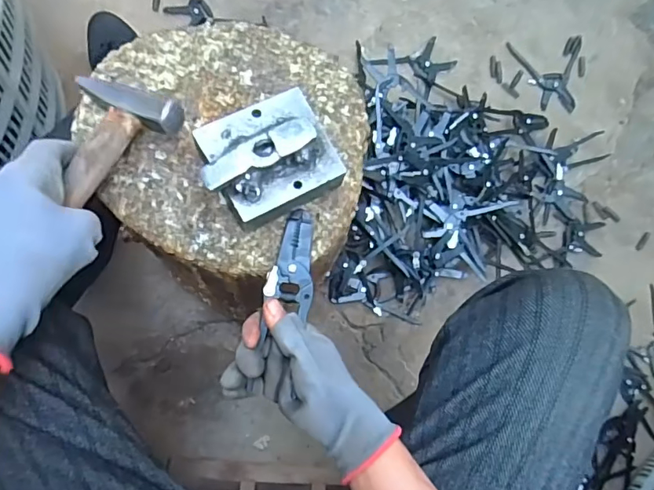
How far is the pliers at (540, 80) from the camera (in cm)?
80.5
